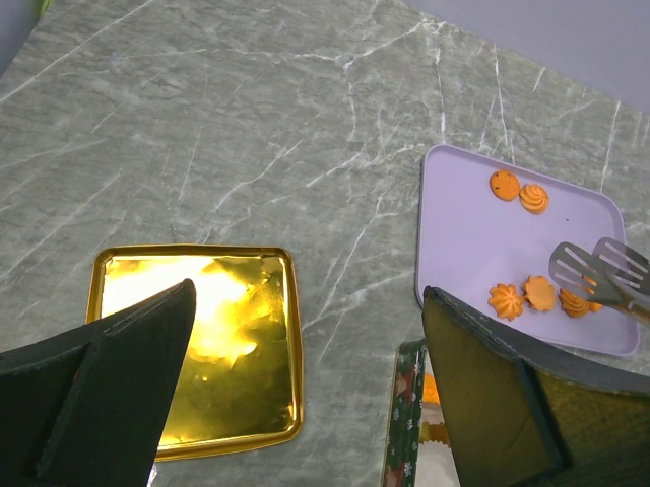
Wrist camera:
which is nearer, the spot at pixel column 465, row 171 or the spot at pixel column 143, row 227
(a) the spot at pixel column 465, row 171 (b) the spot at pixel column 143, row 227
(b) the spot at pixel column 143, row 227
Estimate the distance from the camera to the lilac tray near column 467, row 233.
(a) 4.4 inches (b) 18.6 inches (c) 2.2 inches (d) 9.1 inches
(b) 18.6 inches
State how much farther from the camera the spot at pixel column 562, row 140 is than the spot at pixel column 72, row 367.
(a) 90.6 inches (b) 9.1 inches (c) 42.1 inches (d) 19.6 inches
(d) 19.6 inches
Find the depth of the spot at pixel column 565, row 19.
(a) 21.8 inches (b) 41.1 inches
(a) 21.8 inches
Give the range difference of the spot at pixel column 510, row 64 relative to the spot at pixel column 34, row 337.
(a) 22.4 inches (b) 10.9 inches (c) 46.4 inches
(b) 10.9 inches
